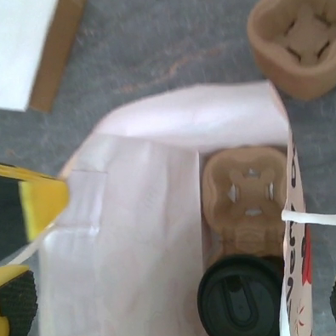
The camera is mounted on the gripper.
(1) How distant is the bag at pixel column 128, row 236 from the pulp tray at pixel column 244, row 189? I need it in centimetres. Round it.
Solution: 19 cm
(2) delta depth the bag at pixel column 128, row 236 vs the point at column 0, row 172? I need it in centimetres. Round it.
Solution: 9 cm
(3) Is the pulp tray at pixel column 244, row 189 more remote from the camera than the point at column 111, row 4?
Solution: Nope
